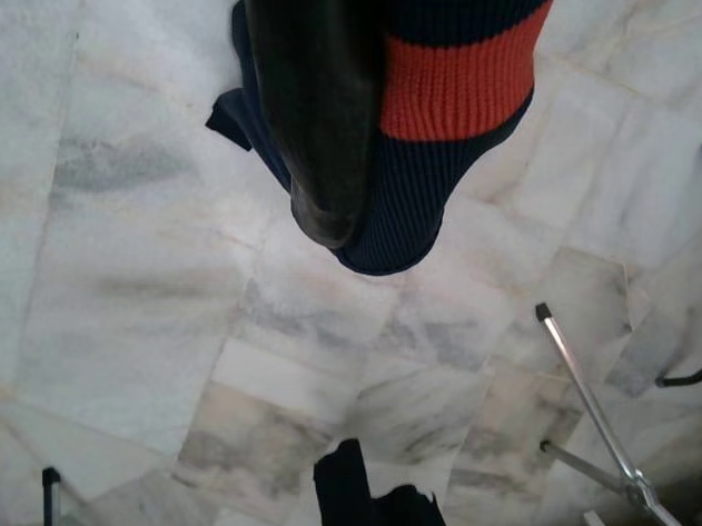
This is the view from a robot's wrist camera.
In three-dimensional space, how far apart are the point at (148, 306) and the point at (382, 434)? -> About 56.8 centimeters apart.
What's the depth to the point at (247, 198)? -> About 71.3 centimeters from the camera.
Checking: how far is the point at (556, 318) from my camera right now? -> 91.5 centimeters from the camera.
How far from the camera would you say the point at (621, 293) is? -> Somewhere near 91.4 centimeters.
The point at (382, 434): more than 200 centimeters from the lens or not? Reply YES or NO. -> NO.
What distance is the point at (148, 306) from the camera at? -> It's 75.8 centimeters away.
What's the range from the camera to the point at (547, 227)? -> Close to 81.9 centimeters.
What depth would a depth sensor at the camera report for the point at (23, 301)? -> I'd say 72.2 centimeters.
